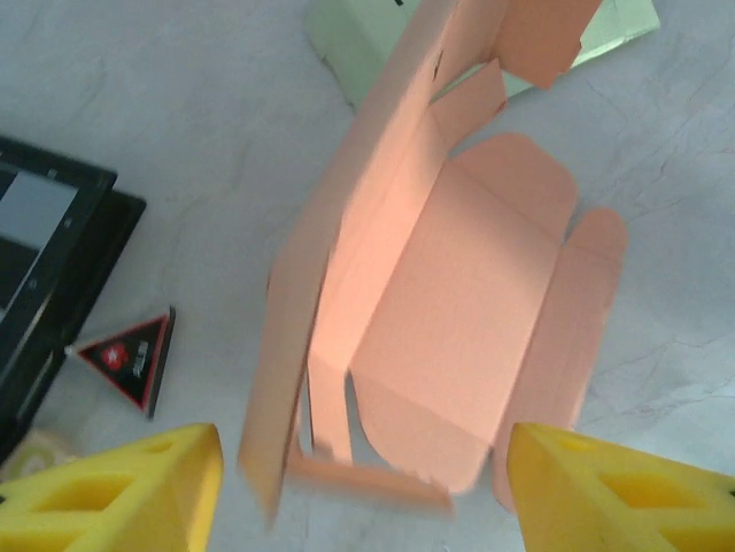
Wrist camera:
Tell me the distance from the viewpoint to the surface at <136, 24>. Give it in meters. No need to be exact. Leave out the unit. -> 0.36
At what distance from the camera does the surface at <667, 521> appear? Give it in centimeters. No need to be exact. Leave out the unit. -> 6
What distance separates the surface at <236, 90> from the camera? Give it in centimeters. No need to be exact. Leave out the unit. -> 34
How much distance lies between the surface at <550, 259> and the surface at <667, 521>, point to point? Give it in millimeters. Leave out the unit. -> 256
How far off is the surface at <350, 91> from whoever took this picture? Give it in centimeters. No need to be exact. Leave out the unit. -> 33
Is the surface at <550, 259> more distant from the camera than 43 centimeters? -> no
